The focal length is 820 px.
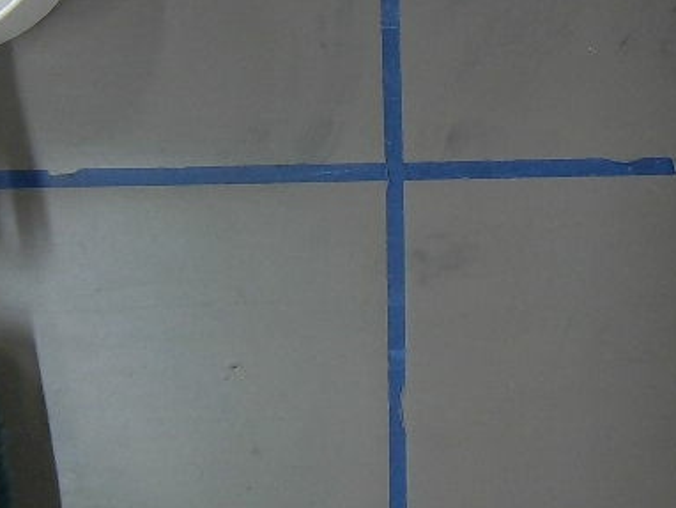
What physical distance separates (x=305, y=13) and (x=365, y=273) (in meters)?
0.144

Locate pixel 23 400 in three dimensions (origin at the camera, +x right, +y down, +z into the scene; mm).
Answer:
(-180, 84, 486)

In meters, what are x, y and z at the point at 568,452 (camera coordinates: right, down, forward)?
(0.133, 0.115, 0.469)

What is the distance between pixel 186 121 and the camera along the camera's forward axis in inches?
17.77

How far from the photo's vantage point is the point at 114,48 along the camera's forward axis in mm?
447

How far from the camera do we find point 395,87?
0.440 meters

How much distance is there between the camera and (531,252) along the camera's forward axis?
45.1cm

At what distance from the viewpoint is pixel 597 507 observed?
474mm

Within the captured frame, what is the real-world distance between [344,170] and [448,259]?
0.076m

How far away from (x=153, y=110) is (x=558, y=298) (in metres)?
0.246

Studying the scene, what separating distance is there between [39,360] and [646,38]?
0.381 m

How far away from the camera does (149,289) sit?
18.48 inches

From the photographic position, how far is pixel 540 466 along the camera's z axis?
1.548ft

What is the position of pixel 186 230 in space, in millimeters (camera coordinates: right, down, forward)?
(-84, -13, 462)

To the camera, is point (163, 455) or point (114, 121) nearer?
point (114, 121)

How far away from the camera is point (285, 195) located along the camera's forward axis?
0.455 meters

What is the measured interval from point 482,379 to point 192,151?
206 mm

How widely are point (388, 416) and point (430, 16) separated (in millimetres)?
224

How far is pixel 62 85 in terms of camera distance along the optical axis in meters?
0.453

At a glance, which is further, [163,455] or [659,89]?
[163,455]

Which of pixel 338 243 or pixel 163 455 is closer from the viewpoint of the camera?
pixel 338 243
